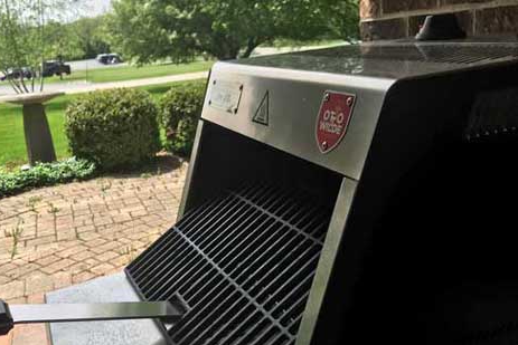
How long does the red logo badge measure from end to end, in cm?
Answer: 6.5 centimeters
